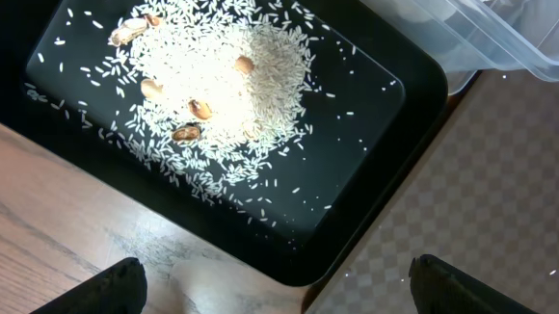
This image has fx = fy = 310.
Query: From this vantage point, how far off is pixel x=481, y=87? Answer in a sentence.
Result: It's roughly 25.6 centimetres from the lens.
Query: What is the true 3D distance from pixel x=184, y=88 to pixel x=277, y=142? Answer in a sentence.
Result: My estimate is 8.0 centimetres.
Query: Pixel x=13, y=137 or pixel x=457, y=216, which one's closer? Tell me briefly.
Result: Pixel x=13, y=137.
Query: i need the depth for pixel x=226, y=85
Tell me briefly.
Result: Roughly 23.3 centimetres.
Query: Depth of pixel x=277, y=142 from the viewer? Answer in a sentence.
Result: That's 24.6 centimetres.
Query: From where this photo was taken, how far away is pixel x=357, y=199? Answer in a sentence.
Result: Its depth is about 24.3 centimetres.
Query: how far away is pixel x=184, y=88 from the camera in this shot
Answer in a sentence.
Result: I'd say 23.2 centimetres.
Query: I want to know how far pixel x=481, y=87 is from pixel x=13, y=137. Tell me briefly.
Result: approx 36.5 centimetres
